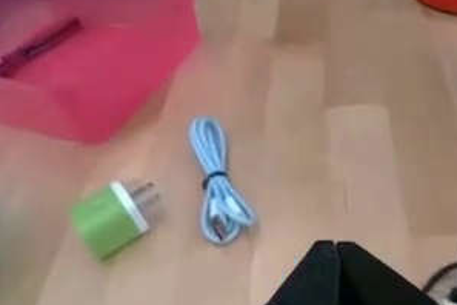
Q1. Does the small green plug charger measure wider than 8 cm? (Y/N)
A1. N.

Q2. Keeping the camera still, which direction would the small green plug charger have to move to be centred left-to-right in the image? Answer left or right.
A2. Right.

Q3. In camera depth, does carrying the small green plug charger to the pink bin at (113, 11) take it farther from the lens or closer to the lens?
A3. Farther.

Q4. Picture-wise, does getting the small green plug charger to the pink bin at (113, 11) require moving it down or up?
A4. Up.

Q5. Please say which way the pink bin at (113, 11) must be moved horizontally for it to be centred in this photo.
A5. Right.

